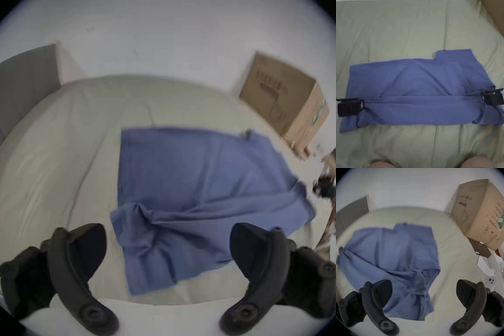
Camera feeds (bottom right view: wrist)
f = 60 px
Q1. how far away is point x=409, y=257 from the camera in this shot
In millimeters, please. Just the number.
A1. 215

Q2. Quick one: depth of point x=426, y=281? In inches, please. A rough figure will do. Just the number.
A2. 7

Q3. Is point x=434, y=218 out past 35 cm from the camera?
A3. yes

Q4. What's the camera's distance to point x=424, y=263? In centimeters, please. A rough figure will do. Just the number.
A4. 20

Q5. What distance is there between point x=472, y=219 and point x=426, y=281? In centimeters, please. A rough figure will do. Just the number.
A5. 47

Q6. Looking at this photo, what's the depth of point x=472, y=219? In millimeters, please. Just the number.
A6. 281

